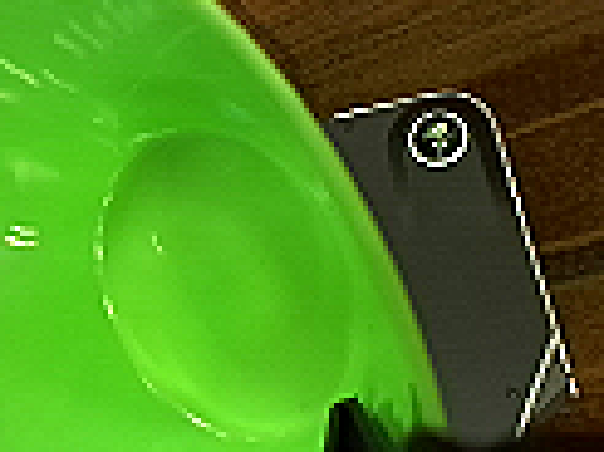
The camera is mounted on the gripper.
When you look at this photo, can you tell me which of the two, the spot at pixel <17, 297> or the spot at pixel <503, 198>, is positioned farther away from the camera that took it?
the spot at pixel <503, 198>

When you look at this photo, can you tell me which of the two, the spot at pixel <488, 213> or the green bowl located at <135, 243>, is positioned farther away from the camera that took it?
the spot at pixel <488, 213>

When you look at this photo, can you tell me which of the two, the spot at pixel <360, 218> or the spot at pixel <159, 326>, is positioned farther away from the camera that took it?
the spot at pixel <159, 326>

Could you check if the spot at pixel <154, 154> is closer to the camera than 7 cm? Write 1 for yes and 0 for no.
0

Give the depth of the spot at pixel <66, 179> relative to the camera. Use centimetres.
16.4 cm, roughly.

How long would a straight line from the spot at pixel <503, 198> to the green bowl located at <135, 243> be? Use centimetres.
~34.7 cm

